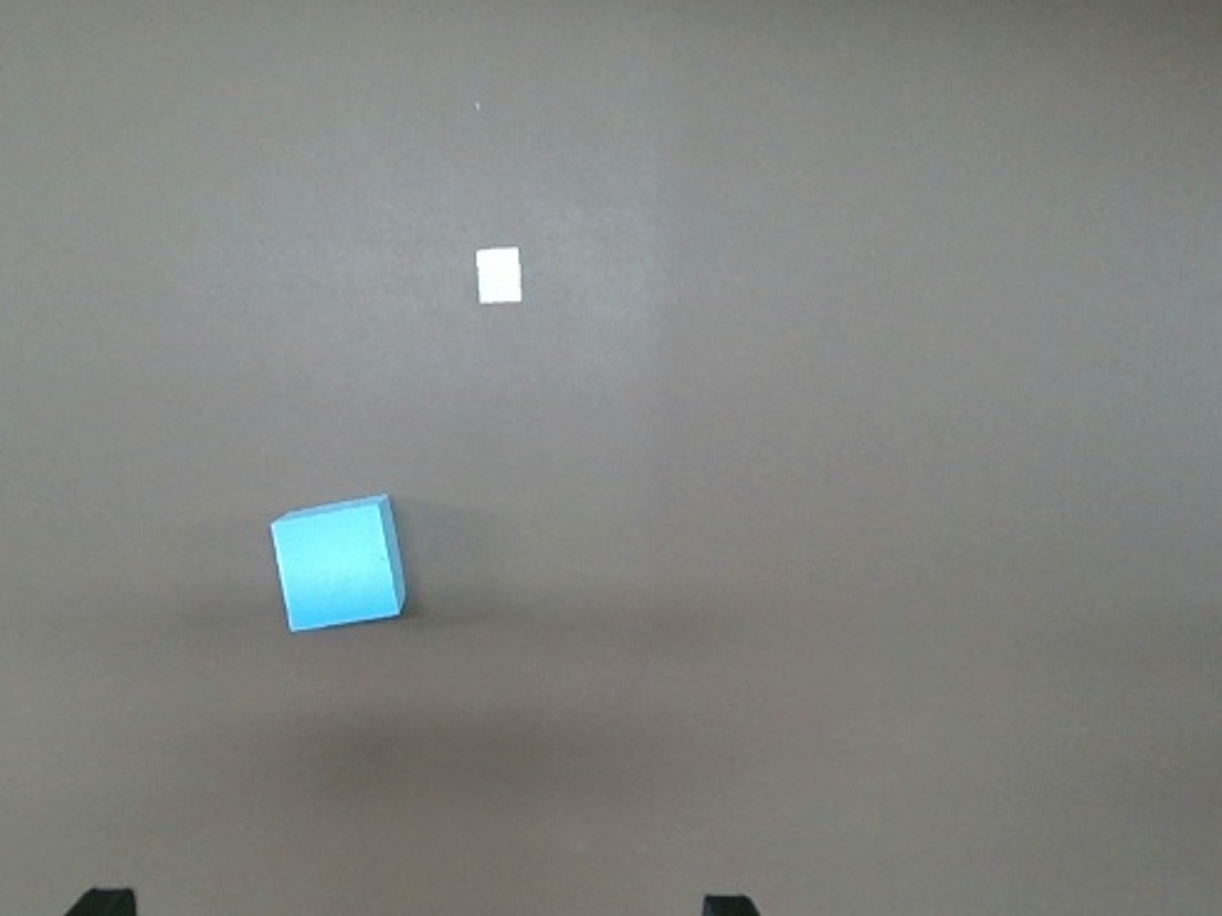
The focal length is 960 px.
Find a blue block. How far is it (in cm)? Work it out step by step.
Location: (336, 551)
Opposite edges: (328, 504), (349, 623)
Apparent size = √((349 - 328)² + (623 - 504)²) = 121 px
True size ≈ 6.7 cm
Distance = focal length × true size / apparent size = 960 × 6.7 / 121 = 53.2 cm
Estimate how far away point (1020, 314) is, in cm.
55.1
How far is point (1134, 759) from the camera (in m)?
0.600
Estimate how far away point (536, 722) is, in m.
0.591
